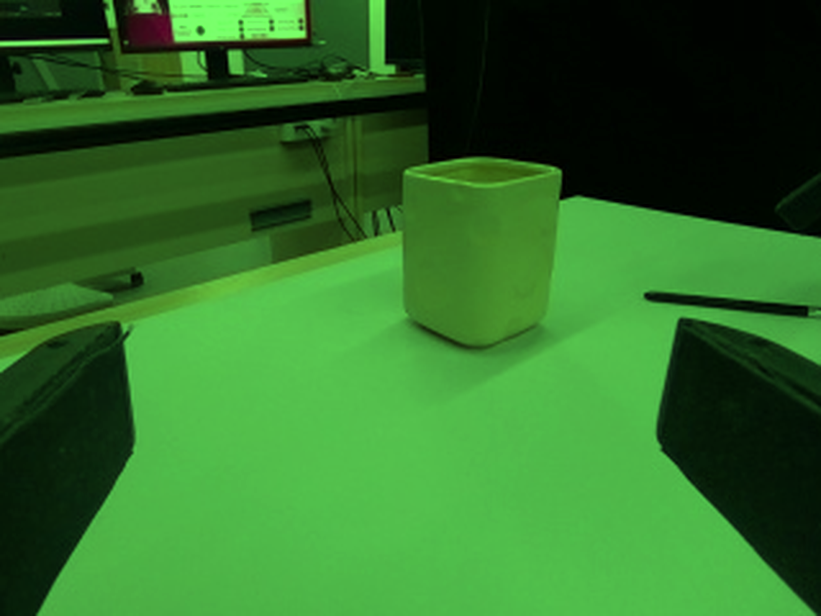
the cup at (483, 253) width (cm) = 10
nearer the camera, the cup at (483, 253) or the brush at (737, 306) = cup
